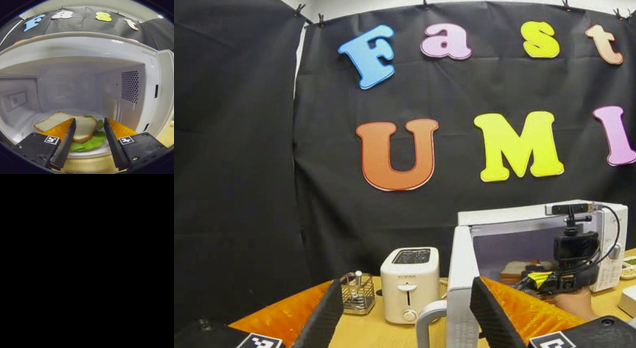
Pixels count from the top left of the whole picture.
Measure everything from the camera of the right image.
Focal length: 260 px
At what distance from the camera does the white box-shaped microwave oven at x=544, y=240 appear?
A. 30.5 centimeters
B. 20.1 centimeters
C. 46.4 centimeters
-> C
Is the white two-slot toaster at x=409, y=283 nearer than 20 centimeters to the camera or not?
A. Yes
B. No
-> B
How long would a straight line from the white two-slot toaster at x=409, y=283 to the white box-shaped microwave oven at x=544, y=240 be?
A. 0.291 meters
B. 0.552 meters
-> A
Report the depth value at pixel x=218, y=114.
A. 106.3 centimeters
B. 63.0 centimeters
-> B
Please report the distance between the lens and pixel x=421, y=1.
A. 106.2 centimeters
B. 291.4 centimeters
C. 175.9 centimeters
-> A
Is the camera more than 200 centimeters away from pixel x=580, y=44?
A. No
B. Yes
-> A
